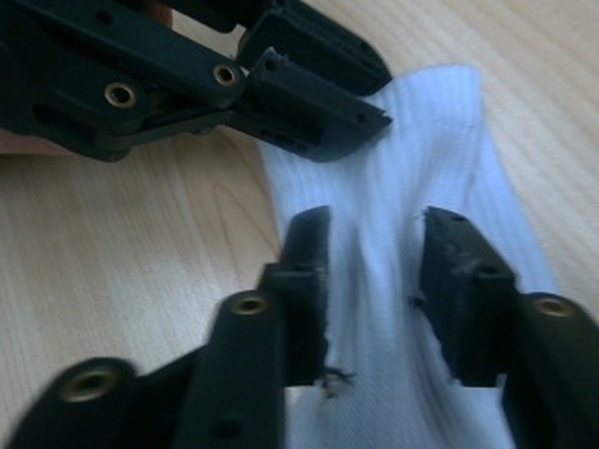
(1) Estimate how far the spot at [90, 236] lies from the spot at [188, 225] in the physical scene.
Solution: 35 millimeters
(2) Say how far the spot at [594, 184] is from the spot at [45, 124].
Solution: 142 millimeters
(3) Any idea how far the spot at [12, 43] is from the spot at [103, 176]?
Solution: 90 millimeters
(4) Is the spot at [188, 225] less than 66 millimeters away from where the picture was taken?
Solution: no
